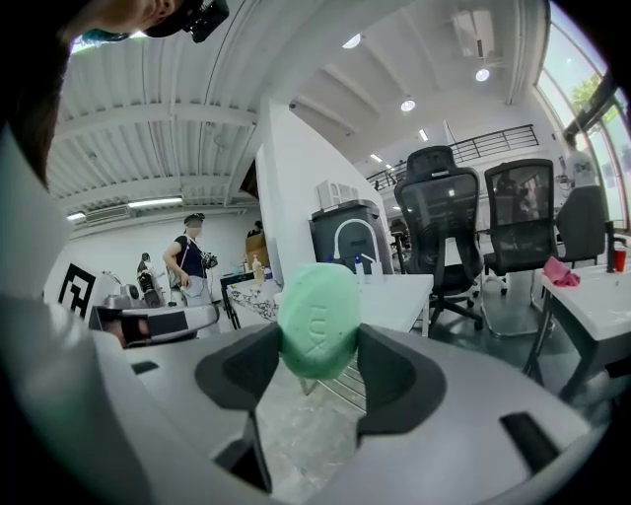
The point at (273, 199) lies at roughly 122 cm from the camera.
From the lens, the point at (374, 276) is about 75 cm away.
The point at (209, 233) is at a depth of 350 cm.
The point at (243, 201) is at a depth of 380 cm.
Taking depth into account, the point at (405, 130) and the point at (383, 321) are 681 cm apart.
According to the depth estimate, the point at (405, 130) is 415 cm from the camera.
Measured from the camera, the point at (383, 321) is 39 cm away.
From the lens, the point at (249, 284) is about 131 cm away.
